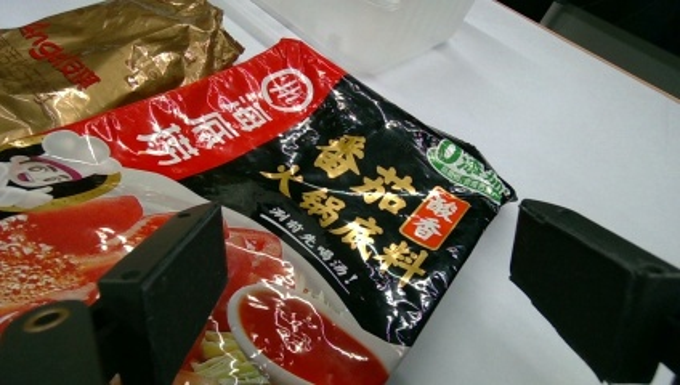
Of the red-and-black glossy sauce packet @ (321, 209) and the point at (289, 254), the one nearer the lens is the point at (289, 254).
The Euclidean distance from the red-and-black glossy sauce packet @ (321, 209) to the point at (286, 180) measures 2 cm.
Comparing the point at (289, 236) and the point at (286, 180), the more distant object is the point at (286, 180).
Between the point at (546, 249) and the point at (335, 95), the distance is 13 cm.
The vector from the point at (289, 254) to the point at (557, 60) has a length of 35 cm.
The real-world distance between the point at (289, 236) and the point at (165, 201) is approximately 4 cm.
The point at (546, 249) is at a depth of 8 cm.
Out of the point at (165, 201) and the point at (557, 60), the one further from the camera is the point at (557, 60).
